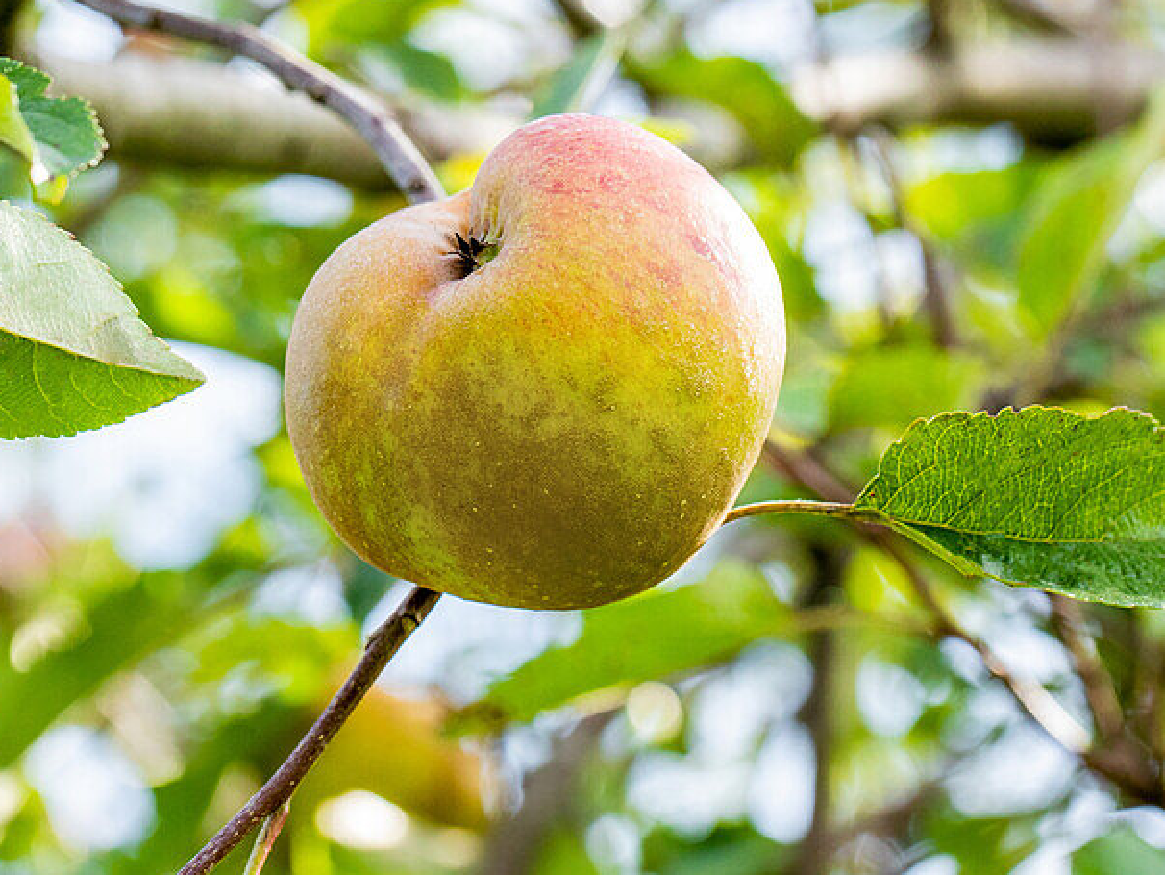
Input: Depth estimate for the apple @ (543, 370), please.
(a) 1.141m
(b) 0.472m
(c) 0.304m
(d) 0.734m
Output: (c)
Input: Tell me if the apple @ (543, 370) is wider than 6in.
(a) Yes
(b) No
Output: (b)
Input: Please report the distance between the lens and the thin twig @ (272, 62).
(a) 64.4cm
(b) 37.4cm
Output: (b)
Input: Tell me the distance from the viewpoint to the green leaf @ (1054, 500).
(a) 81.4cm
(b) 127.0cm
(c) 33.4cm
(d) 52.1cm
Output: (c)
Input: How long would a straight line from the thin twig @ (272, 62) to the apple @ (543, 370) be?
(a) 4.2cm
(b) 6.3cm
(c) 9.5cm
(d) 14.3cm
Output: (c)
